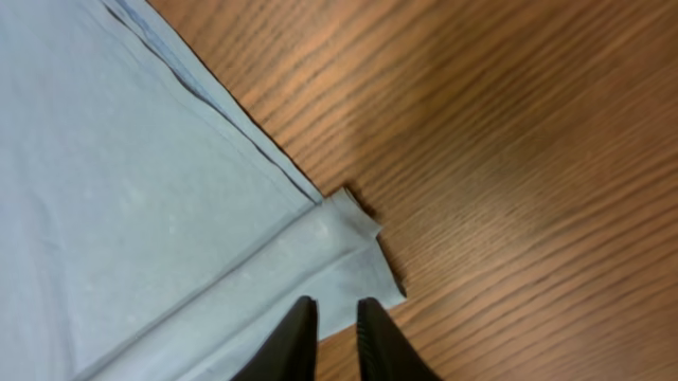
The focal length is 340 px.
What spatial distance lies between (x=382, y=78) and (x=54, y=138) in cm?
19.7

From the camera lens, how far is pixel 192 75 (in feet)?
0.594

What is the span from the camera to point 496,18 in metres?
0.155

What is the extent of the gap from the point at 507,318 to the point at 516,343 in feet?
0.071

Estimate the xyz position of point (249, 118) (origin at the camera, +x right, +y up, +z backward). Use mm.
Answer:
(-47, 39, -186)

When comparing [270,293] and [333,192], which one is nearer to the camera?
[333,192]

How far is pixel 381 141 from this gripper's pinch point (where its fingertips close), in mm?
109

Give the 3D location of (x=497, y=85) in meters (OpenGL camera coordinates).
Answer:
(0.078, 0.050, -0.166)

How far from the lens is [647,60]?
155 mm

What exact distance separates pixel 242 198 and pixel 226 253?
0.042 metres

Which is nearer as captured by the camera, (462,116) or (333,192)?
(462,116)

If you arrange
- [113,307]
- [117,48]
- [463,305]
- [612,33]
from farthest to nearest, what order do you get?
[113,307] → [463,305] → [117,48] → [612,33]

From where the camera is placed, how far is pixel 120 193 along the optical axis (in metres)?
0.213

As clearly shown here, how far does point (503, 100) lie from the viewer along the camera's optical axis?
168mm

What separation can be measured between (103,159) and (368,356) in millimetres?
208

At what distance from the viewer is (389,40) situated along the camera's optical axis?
0.538ft

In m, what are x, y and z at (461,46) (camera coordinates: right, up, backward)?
(0.059, 0.068, -0.161)

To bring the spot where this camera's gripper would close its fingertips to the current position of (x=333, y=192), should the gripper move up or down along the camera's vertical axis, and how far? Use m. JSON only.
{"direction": "up", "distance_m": 0.033}

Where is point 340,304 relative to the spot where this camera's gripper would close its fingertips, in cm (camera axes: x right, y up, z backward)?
(0.3, -4.1, -13.0)

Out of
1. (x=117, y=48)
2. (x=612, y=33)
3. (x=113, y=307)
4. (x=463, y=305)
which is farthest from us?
(x=113, y=307)

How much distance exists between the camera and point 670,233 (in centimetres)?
18.3

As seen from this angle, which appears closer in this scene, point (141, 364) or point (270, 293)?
point (270, 293)

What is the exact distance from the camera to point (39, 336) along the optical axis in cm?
27.0

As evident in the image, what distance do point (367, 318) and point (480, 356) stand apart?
0.194 meters

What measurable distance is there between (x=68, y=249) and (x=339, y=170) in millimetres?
198

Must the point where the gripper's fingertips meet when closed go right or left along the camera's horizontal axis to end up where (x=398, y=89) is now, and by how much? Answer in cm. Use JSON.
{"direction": "right", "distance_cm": 3.2}

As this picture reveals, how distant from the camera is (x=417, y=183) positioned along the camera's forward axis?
0.189 metres
